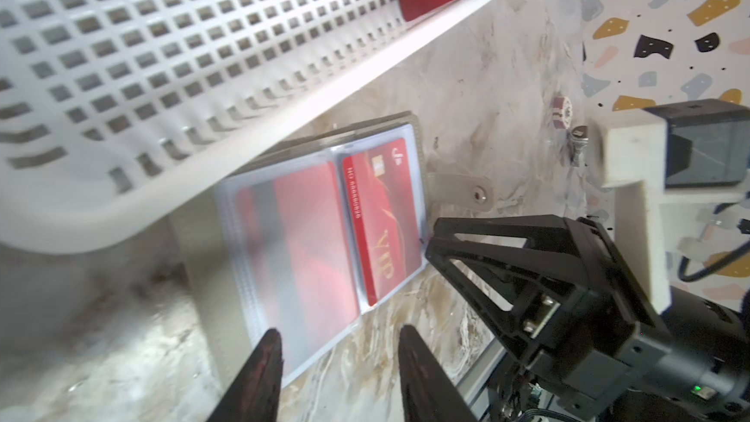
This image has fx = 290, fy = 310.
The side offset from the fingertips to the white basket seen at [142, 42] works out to 7 cm to the left.
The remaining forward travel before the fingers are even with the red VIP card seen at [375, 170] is 10 cm.
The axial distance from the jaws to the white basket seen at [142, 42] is 6 cm.
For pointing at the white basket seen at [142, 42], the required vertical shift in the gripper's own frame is up.
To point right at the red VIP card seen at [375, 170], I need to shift 2 cm to the right and 1 cm up.
